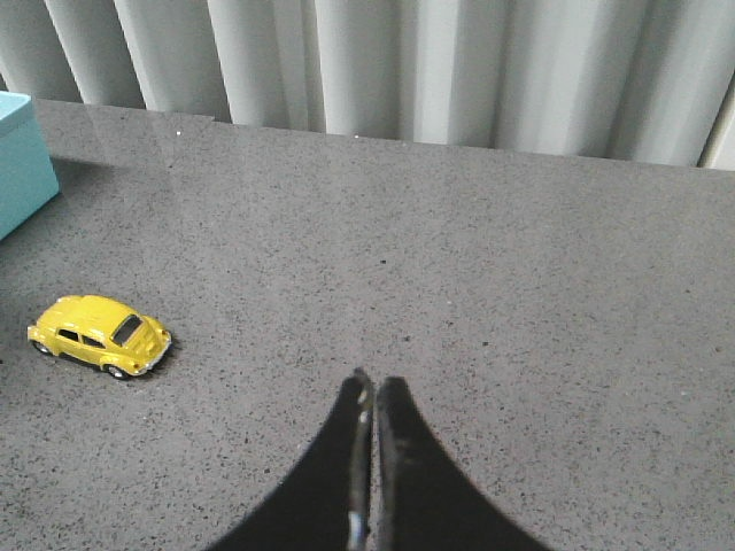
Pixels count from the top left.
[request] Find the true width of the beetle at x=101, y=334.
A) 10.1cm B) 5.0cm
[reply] B
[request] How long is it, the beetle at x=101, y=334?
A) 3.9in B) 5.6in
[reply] A
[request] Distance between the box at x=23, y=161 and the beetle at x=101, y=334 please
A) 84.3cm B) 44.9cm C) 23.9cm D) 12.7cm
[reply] C
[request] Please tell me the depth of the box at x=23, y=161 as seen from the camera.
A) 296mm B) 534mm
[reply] B
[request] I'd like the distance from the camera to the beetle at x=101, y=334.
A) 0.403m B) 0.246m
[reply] A
